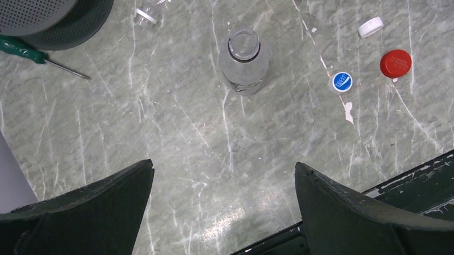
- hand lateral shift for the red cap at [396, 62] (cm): right: 23.8
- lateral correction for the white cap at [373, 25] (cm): right: 19.6
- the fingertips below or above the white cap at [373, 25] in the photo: below
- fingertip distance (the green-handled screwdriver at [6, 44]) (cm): 41.6
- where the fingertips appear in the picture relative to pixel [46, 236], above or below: above
